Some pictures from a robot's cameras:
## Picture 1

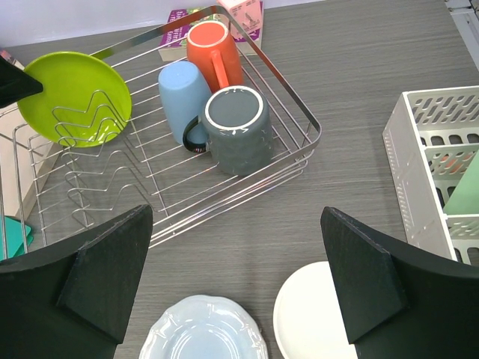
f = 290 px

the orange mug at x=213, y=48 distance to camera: 387 mm
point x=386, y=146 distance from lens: 419 mm
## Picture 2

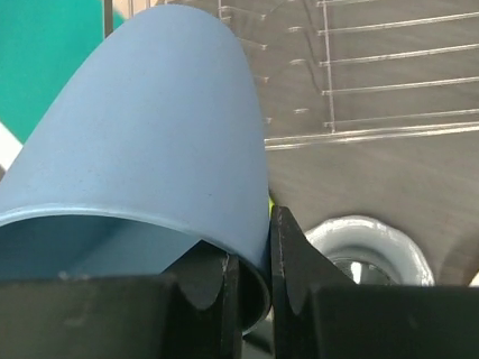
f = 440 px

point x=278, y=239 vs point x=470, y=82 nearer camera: point x=278, y=239
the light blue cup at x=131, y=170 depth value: 96 mm
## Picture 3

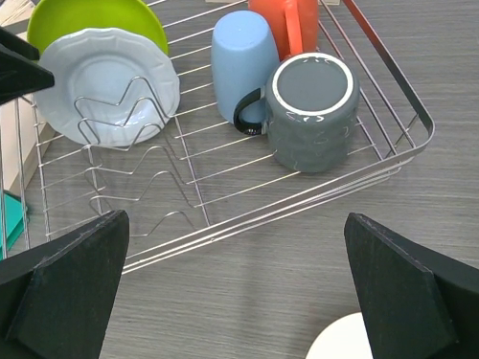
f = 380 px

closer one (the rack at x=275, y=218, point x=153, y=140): the rack at x=275, y=218
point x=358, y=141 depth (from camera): 425 mm
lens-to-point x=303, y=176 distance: 419 mm
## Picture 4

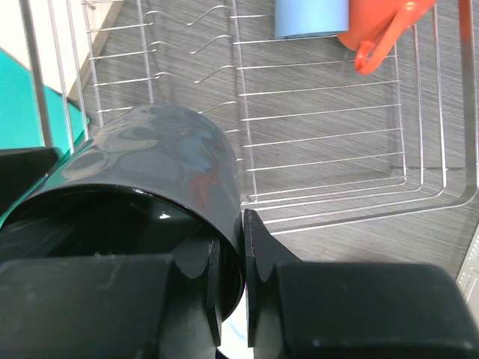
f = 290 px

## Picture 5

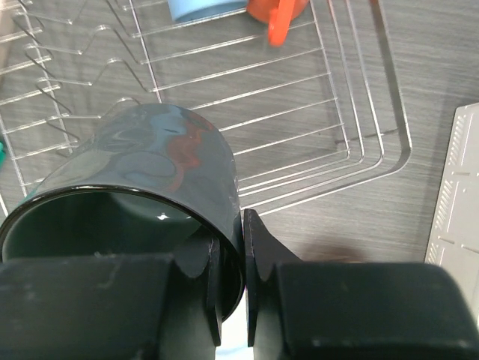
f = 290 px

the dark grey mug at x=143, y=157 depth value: 105 mm
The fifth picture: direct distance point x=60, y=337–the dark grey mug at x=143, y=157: 81 mm
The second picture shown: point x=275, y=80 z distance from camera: 464 mm
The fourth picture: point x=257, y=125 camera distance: 380 mm
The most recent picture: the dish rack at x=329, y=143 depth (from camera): 359 mm
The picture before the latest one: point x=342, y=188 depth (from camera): 389 mm
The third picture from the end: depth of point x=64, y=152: 489 mm
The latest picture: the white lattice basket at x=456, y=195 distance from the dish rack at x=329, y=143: 158 mm
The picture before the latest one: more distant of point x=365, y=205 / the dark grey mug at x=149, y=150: point x=365, y=205
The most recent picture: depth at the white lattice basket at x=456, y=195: 339 mm
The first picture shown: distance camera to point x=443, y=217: 281 mm
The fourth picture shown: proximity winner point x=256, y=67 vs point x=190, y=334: point x=190, y=334
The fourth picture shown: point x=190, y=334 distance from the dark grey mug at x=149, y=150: 72 mm
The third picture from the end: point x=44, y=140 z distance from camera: 493 mm
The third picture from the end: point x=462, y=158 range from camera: 397 mm
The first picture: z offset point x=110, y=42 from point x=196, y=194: 213 mm
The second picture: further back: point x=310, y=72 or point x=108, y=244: point x=310, y=72
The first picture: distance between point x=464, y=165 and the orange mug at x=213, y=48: 346 mm
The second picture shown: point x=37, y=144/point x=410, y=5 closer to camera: point x=37, y=144
